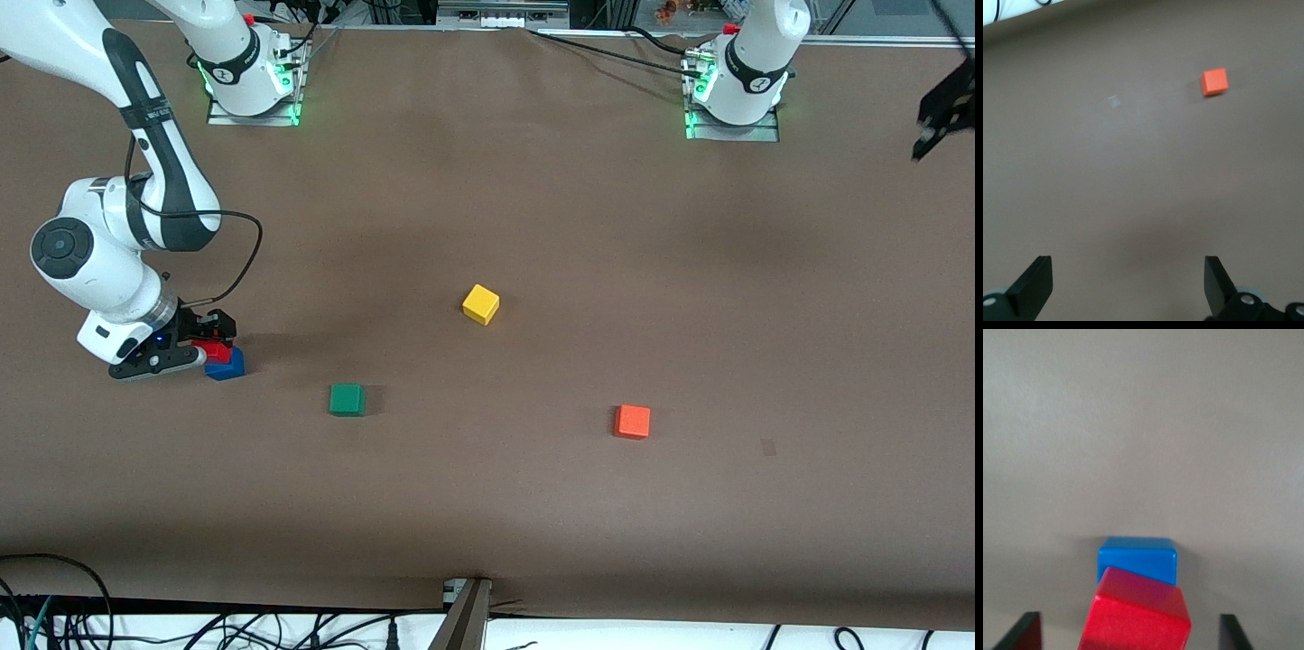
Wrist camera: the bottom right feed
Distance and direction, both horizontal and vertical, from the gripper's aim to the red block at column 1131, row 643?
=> left 0.000 m, then down 0.003 m
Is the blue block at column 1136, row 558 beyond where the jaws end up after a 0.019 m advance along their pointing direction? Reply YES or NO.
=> YES
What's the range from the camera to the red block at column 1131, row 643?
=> 0.151 m
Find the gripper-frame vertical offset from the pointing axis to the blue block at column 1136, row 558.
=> up 0.024 m
